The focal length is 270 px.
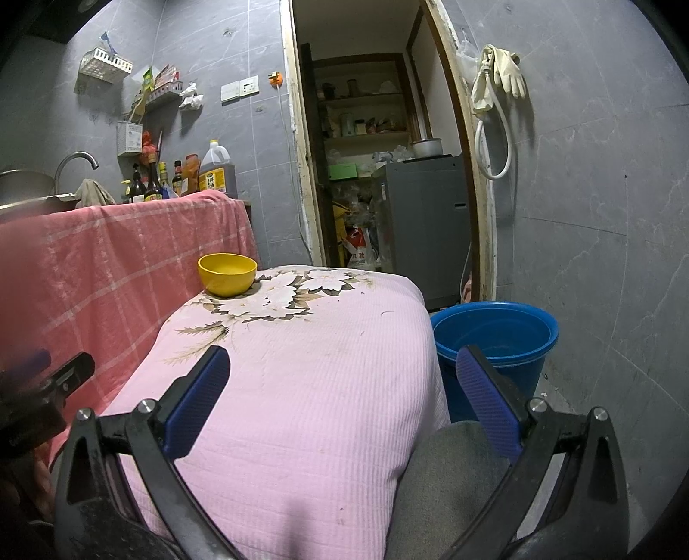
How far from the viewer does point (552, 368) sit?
0.682 meters

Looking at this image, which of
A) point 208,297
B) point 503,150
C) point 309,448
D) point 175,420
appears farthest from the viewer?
point 503,150

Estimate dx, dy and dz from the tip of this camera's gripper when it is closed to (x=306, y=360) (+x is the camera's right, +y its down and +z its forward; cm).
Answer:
(-4.0, 6.5, 16.9)

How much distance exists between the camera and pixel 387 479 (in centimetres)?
16.0

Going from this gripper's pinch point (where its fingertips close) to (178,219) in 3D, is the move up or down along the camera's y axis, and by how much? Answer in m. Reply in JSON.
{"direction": "up", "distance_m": 0.160}

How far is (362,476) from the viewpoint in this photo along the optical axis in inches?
6.13

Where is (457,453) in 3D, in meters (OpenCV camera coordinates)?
(0.099, 0.151, 0.168)

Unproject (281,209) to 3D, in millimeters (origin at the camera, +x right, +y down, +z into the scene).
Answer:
(-222, -249, 979)

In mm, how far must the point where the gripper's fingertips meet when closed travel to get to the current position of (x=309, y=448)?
111

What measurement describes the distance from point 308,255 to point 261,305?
0.534 meters

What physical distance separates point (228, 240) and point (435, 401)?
682 mm

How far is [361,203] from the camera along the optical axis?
6.076 feet

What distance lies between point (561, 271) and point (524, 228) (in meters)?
0.262

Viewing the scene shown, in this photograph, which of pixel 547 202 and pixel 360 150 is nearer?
pixel 547 202

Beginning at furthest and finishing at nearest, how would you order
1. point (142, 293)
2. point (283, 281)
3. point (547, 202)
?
1. point (547, 202)
2. point (283, 281)
3. point (142, 293)

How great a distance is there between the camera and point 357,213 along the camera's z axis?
6.198 ft

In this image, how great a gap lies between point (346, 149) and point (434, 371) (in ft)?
7.007

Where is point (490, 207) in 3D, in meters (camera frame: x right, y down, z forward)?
(0.613, -0.268, 0.925)

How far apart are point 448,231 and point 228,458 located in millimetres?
1398

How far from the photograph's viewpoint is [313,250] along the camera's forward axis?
1018 mm

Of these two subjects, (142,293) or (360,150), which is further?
(360,150)

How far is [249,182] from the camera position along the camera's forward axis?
95.4 cm

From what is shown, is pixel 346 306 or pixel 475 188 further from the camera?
pixel 475 188

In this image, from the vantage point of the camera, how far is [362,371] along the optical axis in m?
0.275

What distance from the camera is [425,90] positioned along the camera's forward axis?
64.87 inches

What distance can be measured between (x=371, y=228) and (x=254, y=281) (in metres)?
1.370

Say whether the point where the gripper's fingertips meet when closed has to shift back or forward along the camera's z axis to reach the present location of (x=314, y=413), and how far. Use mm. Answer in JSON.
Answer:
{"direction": "forward", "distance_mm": 80}
